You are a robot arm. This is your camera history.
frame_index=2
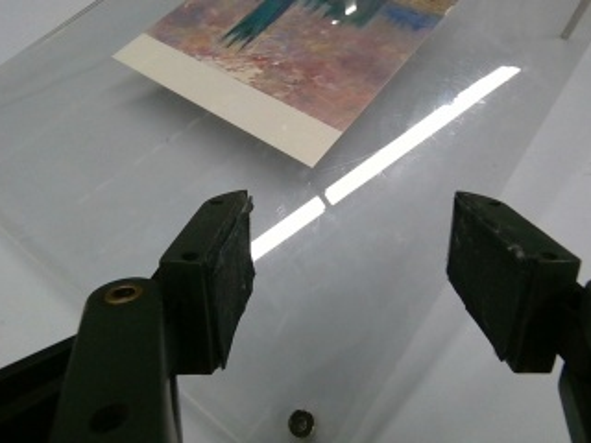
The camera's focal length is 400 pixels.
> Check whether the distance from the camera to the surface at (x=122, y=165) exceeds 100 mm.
Yes.
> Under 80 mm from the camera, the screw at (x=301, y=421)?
No.
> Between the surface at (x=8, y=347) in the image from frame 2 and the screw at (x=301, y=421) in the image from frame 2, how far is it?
Around 106 mm.
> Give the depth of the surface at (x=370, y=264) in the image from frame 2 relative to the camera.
Around 164 mm.
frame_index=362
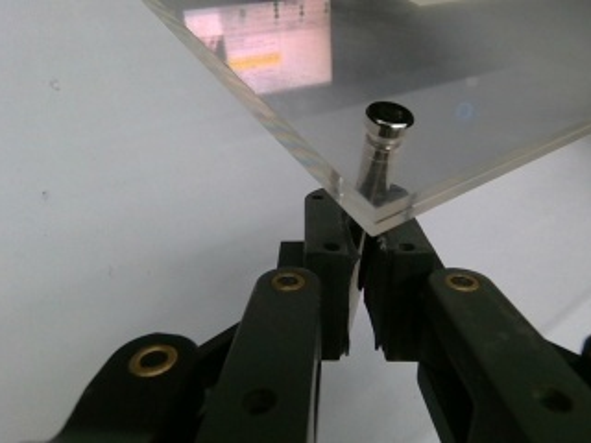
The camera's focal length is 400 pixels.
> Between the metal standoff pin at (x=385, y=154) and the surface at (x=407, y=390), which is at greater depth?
The surface at (x=407, y=390).
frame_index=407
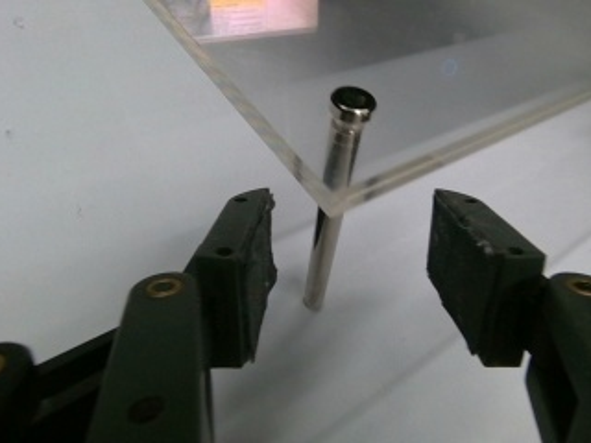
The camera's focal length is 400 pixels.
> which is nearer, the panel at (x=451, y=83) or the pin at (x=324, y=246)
The pin.
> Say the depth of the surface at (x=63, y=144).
Around 133 mm.
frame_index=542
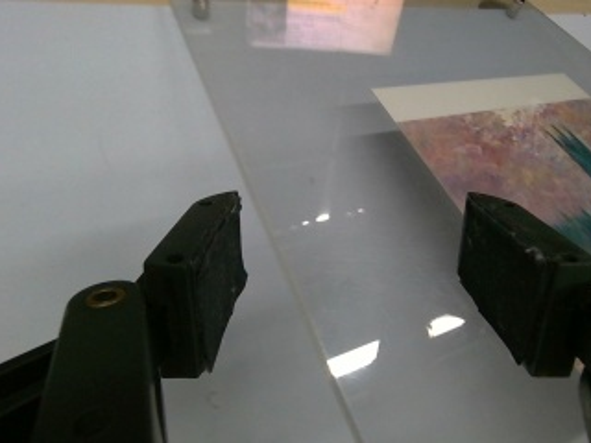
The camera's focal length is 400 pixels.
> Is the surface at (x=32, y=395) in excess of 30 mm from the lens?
Yes.
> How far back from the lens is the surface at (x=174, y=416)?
Around 122 mm.
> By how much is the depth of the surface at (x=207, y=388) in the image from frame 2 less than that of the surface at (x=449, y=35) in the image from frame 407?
76 mm.
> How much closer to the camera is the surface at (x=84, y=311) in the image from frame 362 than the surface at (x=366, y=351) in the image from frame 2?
21 mm.
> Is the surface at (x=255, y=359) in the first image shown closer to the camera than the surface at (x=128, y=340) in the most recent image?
No.
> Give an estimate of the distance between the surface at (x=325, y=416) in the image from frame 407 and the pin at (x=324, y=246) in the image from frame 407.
Around 46 mm.
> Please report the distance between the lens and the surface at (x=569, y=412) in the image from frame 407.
Around 58 mm.
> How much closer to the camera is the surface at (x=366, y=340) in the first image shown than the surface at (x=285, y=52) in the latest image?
59 mm.
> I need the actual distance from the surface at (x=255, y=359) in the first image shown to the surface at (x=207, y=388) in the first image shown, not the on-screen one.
Around 18 mm.
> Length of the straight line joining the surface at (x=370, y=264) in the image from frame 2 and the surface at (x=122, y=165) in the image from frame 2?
Around 129 mm.
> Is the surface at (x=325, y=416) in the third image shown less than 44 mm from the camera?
No.
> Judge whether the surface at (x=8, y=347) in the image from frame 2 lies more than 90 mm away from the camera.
Yes.
